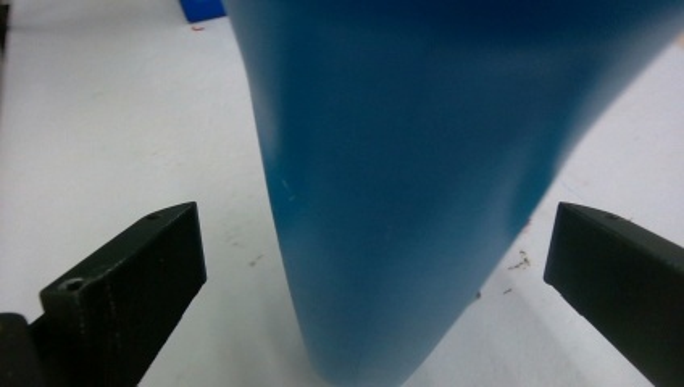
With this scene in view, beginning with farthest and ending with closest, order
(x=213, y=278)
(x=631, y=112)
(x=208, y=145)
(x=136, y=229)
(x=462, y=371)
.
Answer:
1. (x=631, y=112)
2. (x=208, y=145)
3. (x=213, y=278)
4. (x=462, y=371)
5. (x=136, y=229)

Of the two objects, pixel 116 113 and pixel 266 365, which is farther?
pixel 116 113

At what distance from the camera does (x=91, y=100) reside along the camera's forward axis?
243 millimetres

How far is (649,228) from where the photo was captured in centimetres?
18.6

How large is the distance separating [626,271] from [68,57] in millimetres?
363

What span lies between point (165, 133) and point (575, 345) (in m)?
0.250

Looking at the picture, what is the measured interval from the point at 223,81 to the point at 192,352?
18.7 centimetres

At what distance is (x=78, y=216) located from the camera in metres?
0.187

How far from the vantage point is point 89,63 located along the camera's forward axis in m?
0.270

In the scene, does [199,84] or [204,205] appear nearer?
[204,205]

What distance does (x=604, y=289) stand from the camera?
3.07 inches

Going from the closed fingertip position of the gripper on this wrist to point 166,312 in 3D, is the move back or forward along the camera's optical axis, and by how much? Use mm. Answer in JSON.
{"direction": "back", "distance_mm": 37}

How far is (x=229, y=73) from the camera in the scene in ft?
0.859

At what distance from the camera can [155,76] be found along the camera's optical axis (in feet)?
0.852

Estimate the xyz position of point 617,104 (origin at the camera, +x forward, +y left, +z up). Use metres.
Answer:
(0.247, -0.196, 0.063)

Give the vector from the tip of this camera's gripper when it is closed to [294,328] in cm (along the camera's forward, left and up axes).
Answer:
(4.1, 2.9, -5.3)

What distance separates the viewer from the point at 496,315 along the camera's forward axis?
157 millimetres

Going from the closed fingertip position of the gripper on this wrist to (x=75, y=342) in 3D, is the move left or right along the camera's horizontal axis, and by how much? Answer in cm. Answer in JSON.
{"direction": "left", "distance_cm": 5.0}

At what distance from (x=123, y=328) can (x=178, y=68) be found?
0.251 m

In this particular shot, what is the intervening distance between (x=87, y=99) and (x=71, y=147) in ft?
0.157

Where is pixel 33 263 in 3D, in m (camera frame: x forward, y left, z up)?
(0.171, 0.151, -0.035)

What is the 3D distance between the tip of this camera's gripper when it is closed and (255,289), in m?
0.081

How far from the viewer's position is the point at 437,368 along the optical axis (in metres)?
0.144

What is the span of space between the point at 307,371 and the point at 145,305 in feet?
0.307

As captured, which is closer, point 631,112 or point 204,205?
point 204,205

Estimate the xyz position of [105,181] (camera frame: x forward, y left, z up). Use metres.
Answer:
(0.201, 0.136, 0.007)

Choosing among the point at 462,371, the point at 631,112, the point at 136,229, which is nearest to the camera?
the point at 136,229
